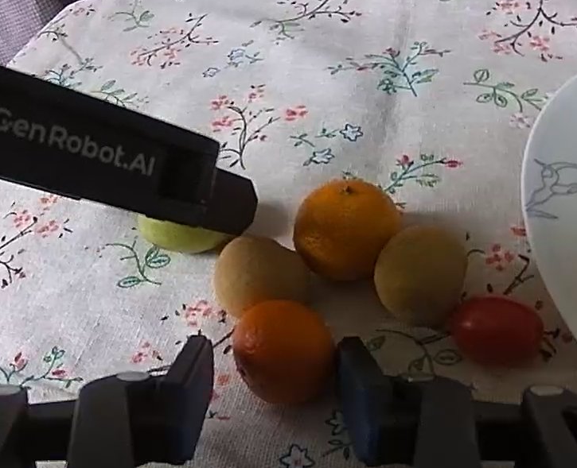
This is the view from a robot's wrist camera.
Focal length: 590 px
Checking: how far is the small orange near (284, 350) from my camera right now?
136 mm
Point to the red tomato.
(497, 330)
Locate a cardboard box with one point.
This image doesn't seem to have a cardboard box in it.
